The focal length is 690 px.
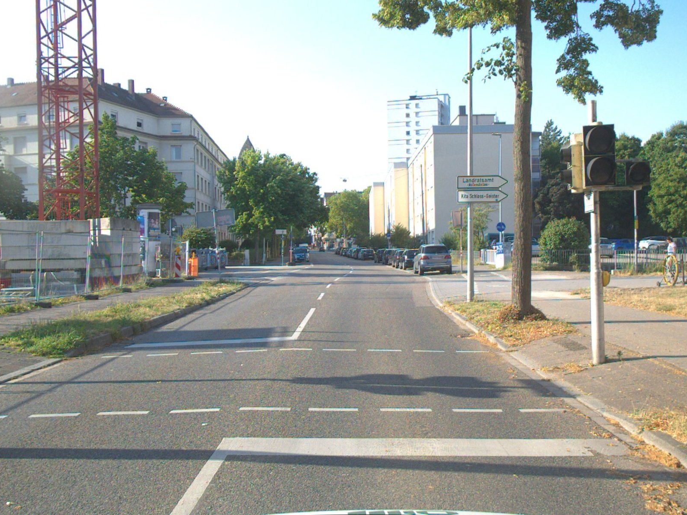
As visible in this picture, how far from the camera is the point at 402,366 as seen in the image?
9.26m

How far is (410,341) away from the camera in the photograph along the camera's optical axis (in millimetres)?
11870

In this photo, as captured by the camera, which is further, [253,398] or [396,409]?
[253,398]

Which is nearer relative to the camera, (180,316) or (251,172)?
(180,316)

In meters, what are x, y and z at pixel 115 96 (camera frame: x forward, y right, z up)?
(76.13, -24.75, 16.70)

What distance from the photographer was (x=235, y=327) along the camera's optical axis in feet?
47.3

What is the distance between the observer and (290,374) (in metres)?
8.67

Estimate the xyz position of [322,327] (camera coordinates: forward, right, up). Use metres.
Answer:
(13.66, -0.42, -1.32)

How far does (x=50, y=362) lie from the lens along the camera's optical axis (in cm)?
1055

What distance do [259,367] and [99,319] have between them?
23.5 feet

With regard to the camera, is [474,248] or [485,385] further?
[474,248]

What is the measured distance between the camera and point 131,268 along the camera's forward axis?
33.3m

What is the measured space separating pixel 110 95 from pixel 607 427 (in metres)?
76.2

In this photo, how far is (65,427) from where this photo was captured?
642cm

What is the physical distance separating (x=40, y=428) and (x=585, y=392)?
5518 mm

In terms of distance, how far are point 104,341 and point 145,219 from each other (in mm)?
29853

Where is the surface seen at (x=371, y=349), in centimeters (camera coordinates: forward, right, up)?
(1082, 43, -136)

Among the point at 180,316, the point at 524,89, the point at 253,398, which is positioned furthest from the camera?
the point at 180,316

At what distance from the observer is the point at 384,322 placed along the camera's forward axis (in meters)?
14.8

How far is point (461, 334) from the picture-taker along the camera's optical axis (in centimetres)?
1281

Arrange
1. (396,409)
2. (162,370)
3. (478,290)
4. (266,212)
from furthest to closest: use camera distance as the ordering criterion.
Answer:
(266,212) > (478,290) > (162,370) > (396,409)

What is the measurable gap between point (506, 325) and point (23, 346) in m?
8.16

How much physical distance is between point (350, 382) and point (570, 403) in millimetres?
2560
